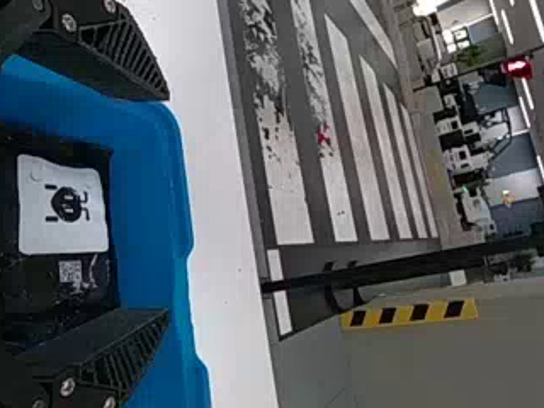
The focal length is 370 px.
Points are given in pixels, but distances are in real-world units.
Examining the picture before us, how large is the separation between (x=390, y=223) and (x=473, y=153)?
374.1 centimetres

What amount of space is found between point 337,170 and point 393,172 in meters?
1.83

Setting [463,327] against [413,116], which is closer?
[463,327]

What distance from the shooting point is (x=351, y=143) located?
3.31 metres

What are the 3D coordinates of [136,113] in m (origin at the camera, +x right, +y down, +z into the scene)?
(-0.102, -0.069, 0.289)

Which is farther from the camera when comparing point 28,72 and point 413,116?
point 413,116

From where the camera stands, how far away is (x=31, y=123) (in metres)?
0.26

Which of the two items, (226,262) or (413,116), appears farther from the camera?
(413,116)

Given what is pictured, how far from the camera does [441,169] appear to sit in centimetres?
627.6

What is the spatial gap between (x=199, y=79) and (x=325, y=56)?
3131mm

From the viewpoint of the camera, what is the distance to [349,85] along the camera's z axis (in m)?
3.72

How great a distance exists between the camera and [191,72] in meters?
0.46

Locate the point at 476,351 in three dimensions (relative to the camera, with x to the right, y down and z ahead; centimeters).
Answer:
(107.0, 77.0, 183.6)

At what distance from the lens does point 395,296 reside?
2.46 meters

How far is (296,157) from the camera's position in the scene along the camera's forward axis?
92.16 inches

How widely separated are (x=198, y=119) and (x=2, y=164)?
0.23 metres

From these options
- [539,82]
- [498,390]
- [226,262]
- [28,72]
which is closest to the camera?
[28,72]

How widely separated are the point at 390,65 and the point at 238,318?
251.98 inches

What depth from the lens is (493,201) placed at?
6.38 meters

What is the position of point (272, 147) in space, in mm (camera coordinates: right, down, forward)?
(10, -328, 2127)

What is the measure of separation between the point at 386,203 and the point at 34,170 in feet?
12.59

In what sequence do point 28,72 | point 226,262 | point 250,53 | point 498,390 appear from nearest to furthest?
1. point 28,72
2. point 226,262
3. point 498,390
4. point 250,53

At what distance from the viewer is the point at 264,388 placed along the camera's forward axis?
43.0 cm
